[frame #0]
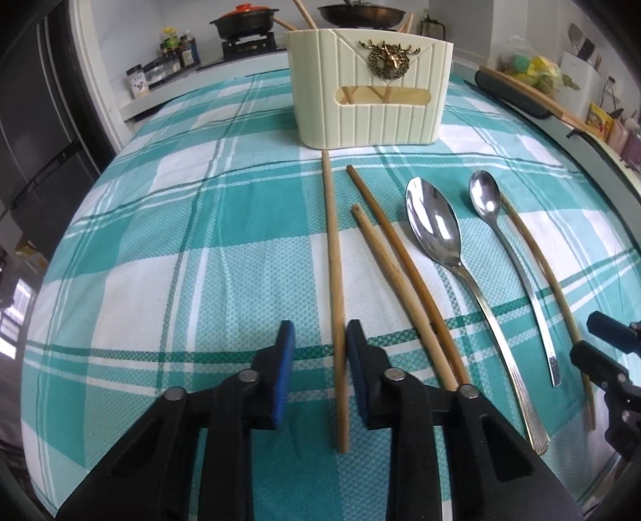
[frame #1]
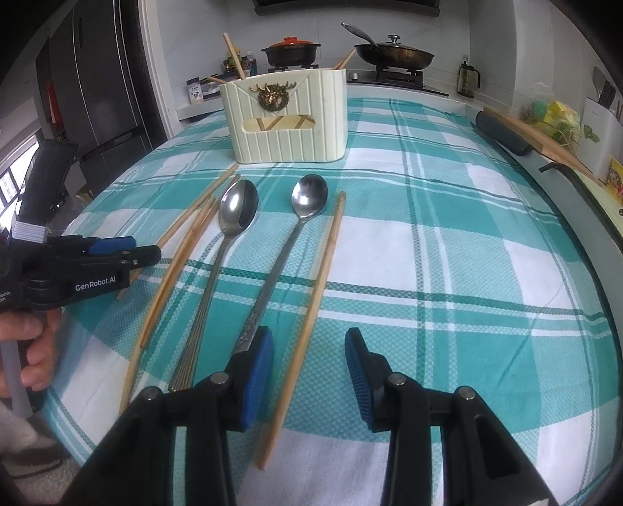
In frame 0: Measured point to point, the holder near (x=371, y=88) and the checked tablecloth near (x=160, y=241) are 224 millimetres apart.
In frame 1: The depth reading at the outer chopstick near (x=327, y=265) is 174 millimetres.
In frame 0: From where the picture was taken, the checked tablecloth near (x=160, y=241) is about 173 millimetres away.
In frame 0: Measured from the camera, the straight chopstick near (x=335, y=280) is 141 millimetres away.
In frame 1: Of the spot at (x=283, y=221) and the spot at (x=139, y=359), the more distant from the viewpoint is the spot at (x=283, y=221).
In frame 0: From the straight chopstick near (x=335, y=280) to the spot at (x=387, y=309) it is 34 millimetres.
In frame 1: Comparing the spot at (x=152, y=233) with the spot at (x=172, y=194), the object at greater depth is the spot at (x=172, y=194).
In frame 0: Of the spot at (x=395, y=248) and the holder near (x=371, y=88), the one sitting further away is the holder near (x=371, y=88).
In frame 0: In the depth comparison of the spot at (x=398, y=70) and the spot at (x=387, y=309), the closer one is the spot at (x=387, y=309).
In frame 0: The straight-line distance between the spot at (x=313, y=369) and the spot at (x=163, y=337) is 93 millimetres.
